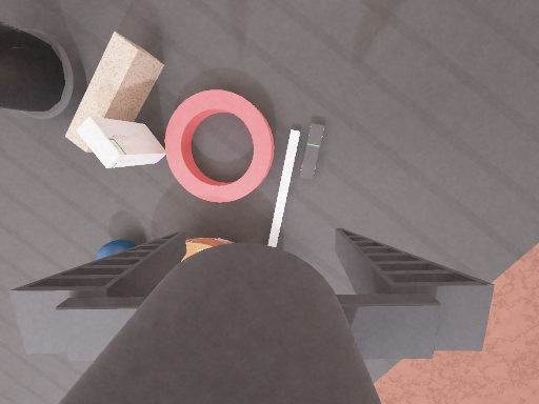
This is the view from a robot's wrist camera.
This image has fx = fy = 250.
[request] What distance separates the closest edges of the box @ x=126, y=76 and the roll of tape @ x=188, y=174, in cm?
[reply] 5
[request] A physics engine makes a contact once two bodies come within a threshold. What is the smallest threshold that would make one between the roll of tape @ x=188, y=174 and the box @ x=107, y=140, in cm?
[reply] 1
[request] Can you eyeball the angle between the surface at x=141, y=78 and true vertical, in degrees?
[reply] 0
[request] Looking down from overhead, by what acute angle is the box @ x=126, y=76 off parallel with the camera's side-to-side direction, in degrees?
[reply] 54
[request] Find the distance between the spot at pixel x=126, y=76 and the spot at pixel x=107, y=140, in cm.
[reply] 7
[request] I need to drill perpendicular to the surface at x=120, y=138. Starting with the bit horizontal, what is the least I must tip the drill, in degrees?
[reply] 0
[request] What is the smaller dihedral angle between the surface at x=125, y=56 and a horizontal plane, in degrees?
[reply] 1
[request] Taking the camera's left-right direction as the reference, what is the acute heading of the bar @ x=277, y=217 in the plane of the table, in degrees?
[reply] 79
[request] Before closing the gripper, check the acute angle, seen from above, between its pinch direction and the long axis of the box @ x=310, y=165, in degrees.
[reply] 78
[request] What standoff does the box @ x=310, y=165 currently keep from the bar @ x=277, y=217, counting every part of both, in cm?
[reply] 1
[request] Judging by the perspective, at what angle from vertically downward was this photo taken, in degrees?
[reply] 14
